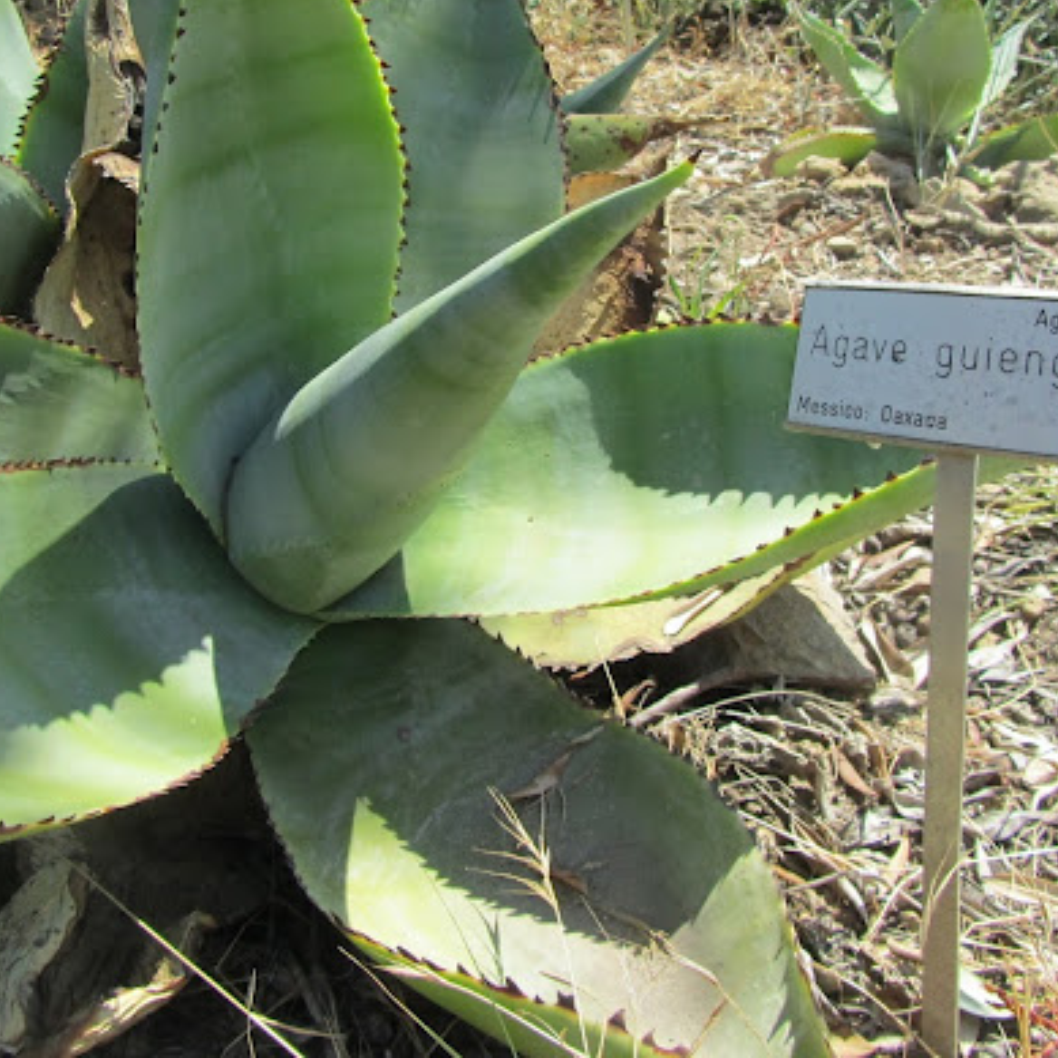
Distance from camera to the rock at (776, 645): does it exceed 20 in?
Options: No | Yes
Yes
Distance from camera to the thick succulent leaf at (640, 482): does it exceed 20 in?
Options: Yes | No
Yes
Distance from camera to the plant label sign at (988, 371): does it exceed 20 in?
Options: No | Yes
Yes
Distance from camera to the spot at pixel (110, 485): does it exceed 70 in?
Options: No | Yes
No
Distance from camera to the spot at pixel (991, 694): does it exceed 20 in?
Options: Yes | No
Yes
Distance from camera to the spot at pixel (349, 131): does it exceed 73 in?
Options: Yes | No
No
